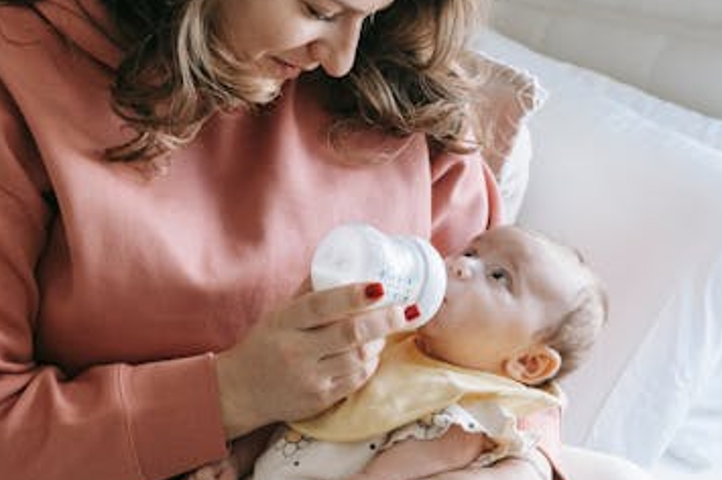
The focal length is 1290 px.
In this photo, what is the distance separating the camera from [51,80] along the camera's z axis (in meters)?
1.11

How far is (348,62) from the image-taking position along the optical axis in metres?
1.15

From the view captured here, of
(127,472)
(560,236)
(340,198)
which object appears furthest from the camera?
(560,236)

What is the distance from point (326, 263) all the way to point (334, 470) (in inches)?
7.3

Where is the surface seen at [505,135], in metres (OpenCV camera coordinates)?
(0.17, -0.12, 1.48)

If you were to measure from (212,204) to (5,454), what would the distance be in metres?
0.29

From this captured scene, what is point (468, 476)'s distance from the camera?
1.10 meters

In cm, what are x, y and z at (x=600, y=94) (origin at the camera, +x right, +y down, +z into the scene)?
(33, -20, 174)

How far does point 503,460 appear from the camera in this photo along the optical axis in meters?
1.14

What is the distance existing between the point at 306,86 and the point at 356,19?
185 millimetres

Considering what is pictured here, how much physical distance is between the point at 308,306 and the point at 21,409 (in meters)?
0.26

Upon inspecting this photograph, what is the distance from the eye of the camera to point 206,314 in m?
1.17

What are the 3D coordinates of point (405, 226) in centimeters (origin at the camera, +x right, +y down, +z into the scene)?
(5, -1, 132)

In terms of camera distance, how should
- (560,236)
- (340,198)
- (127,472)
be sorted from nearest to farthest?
(127,472)
(340,198)
(560,236)

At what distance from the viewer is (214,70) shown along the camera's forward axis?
3.67 feet

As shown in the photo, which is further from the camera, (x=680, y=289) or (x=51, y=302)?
(x=680, y=289)

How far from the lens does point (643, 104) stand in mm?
1754

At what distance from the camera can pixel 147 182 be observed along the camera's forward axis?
114cm

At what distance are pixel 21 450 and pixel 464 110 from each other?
1.84ft

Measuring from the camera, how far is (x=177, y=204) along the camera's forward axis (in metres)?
1.17

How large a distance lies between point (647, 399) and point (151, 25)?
0.70 metres

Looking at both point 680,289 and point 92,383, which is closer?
point 92,383
